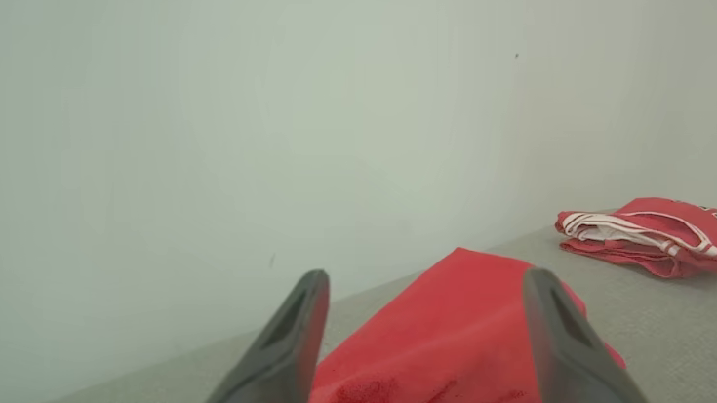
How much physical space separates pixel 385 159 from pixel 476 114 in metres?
0.154

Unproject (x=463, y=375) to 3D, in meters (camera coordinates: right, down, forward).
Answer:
(0.046, 0.075, 0.195)

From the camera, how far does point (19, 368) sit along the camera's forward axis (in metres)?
0.477

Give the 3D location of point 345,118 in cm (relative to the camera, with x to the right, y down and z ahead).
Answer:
(-1.3, -9.6, 58.3)

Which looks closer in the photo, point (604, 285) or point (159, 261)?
point (604, 285)

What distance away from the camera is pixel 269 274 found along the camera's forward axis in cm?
57.5

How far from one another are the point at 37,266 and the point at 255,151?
23.5 centimetres

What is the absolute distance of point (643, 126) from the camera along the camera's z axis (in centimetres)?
82.7

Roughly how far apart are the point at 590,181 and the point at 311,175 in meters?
0.505

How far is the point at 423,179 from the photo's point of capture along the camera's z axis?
64.6cm

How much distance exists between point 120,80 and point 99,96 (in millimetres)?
23

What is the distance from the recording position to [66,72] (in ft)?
1.523

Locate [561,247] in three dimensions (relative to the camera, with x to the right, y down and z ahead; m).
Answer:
(0.223, 0.049, 0.496)

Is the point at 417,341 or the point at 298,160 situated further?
the point at 298,160

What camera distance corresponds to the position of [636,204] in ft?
1.689

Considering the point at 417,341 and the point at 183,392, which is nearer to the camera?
the point at 417,341

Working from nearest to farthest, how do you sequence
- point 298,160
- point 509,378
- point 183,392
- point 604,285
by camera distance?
1. point 509,378
2. point 183,392
3. point 604,285
4. point 298,160

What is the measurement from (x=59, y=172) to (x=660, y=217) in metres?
0.591

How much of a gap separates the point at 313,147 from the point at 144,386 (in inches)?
12.68

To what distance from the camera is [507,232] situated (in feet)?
2.390

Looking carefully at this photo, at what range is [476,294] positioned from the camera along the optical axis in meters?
0.249

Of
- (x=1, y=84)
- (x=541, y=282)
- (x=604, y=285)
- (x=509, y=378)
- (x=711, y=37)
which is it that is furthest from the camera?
(x=711, y=37)

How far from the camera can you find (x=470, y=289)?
10.08 inches
